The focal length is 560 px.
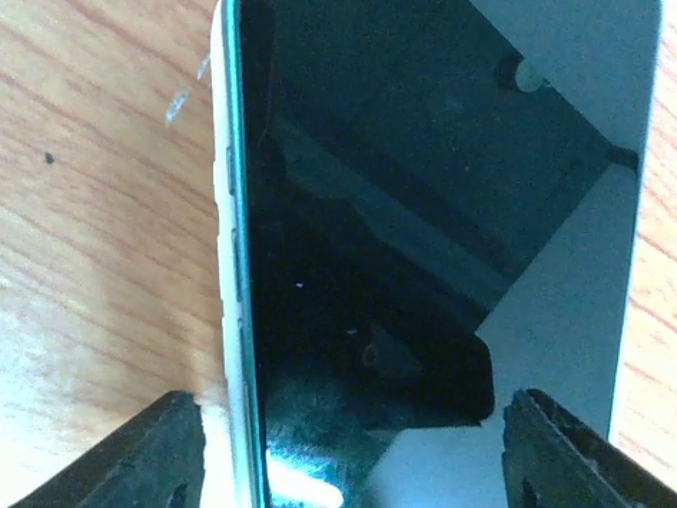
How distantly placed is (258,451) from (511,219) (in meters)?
0.057

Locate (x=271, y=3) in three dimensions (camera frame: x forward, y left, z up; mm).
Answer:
(75, 9, 35)

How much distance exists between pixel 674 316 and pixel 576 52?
0.073m

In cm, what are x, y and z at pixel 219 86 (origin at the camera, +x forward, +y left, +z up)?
(8.3, 1.8, 2.5)

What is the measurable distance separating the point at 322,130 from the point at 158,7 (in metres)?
0.035

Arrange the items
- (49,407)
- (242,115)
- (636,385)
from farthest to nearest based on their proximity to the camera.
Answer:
(636,385)
(49,407)
(242,115)

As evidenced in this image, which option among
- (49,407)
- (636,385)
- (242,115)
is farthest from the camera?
(636,385)

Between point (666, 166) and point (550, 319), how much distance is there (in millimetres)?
48

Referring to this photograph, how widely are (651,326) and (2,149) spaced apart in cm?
13.6

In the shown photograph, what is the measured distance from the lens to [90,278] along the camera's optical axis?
96 millimetres

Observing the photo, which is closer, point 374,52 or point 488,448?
point 374,52

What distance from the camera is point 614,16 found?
89 mm

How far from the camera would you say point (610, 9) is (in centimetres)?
8.8

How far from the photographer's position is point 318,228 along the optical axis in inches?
3.41

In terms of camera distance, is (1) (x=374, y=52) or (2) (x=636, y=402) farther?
(2) (x=636, y=402)

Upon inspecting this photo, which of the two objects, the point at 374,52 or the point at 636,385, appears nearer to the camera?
the point at 374,52

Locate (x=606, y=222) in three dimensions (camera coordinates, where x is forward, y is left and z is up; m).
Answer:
(0.100, -0.049, 0.006)

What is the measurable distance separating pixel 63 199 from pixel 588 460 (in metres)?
0.086

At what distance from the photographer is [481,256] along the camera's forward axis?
0.096 meters

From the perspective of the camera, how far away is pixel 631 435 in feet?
0.437

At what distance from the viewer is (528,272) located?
99 mm

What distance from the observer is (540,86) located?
9.0cm

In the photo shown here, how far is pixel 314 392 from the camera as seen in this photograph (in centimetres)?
9.3
